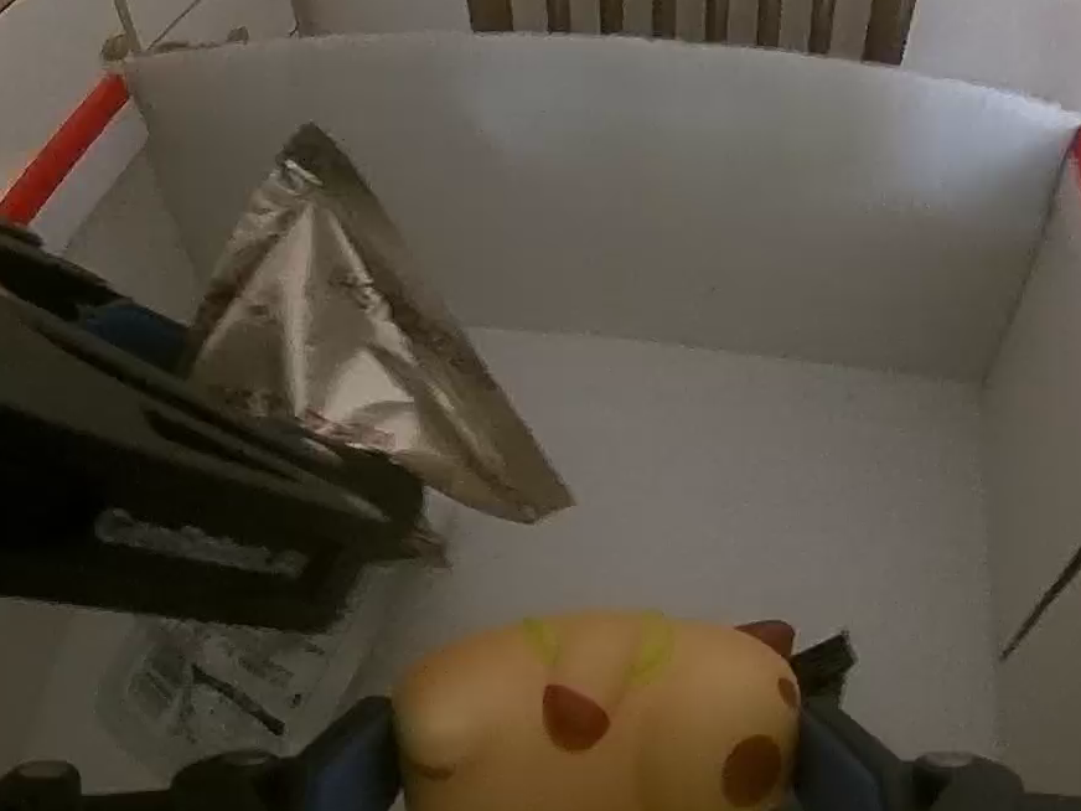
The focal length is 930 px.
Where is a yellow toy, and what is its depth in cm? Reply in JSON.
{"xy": [570, 747], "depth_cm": 12.3}
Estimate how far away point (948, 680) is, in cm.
23.3
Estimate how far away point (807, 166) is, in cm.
22.7
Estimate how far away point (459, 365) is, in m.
0.18
